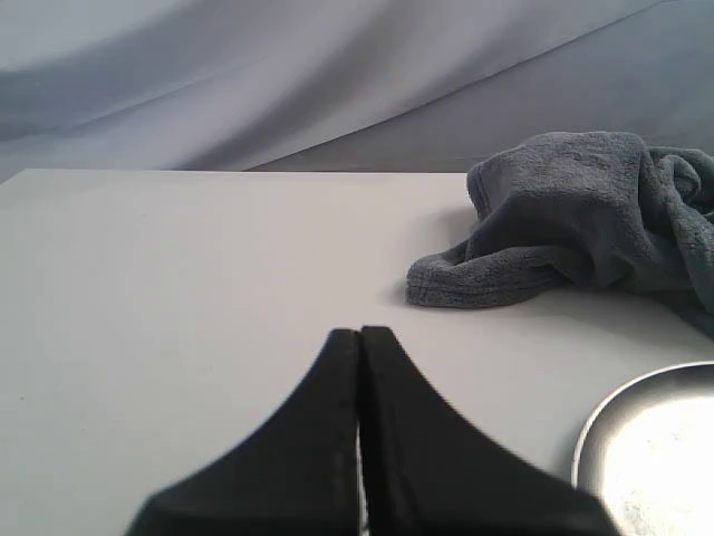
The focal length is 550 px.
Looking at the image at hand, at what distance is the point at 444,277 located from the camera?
422 millimetres

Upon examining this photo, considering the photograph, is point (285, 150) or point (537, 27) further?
point (285, 150)

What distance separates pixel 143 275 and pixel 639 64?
82.1 cm

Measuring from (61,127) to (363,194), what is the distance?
663mm

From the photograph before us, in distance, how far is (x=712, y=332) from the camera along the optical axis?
0.393 m

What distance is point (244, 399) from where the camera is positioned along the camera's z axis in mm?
359

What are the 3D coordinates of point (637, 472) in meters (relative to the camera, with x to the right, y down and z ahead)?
(0.152, 0.123, 0.298)

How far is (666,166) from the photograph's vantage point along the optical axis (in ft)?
1.296

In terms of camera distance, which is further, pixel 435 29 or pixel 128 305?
pixel 435 29

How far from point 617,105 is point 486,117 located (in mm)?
210

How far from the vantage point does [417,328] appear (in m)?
0.409

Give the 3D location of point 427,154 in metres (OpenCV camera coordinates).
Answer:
(0.137, -0.166, 1.029)

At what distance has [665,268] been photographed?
0.376 meters

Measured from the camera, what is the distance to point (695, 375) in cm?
34.0

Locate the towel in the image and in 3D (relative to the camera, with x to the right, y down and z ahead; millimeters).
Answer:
(581, 219), at (157, -17, 383)

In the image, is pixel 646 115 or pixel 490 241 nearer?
pixel 490 241

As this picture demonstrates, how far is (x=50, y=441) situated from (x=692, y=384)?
0.392m

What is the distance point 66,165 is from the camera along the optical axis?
3.289ft
